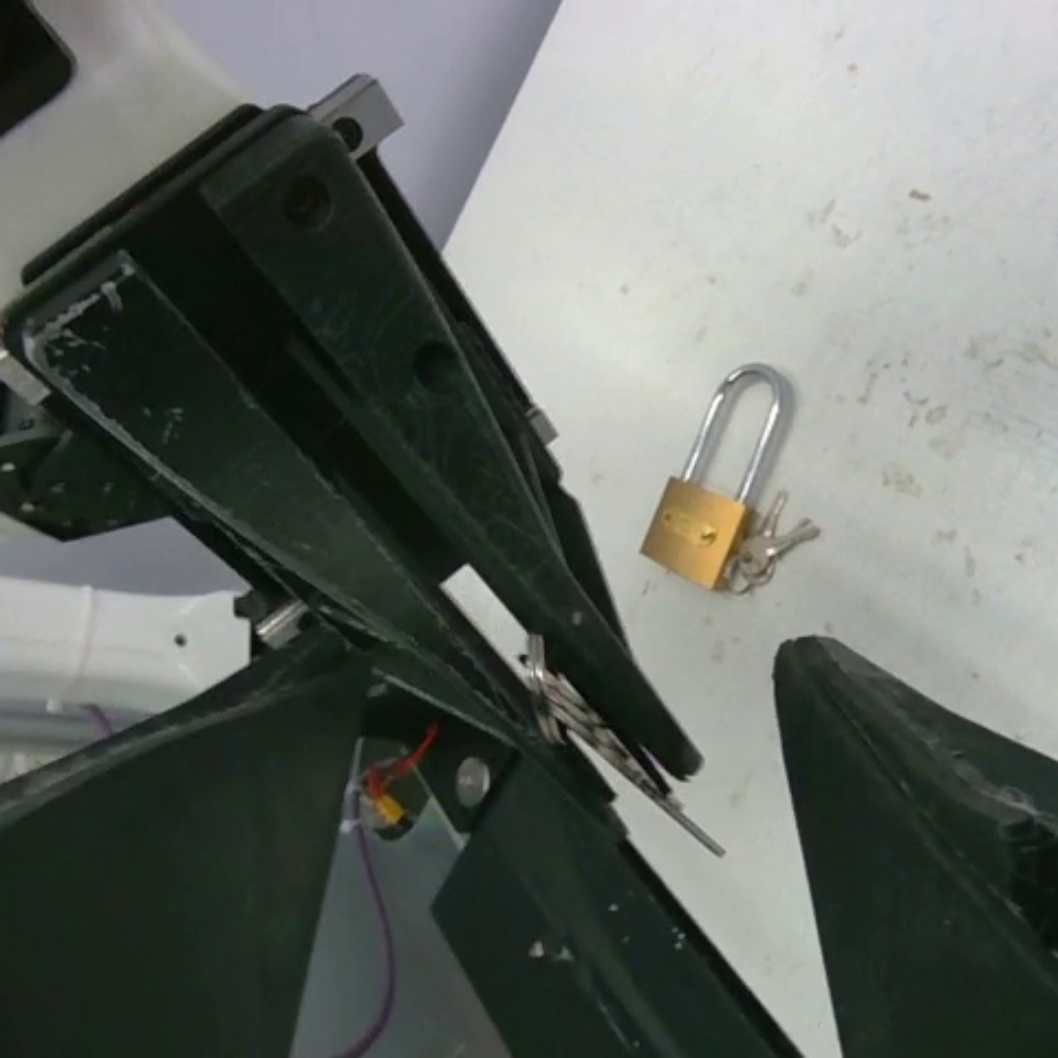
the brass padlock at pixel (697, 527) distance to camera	49cm
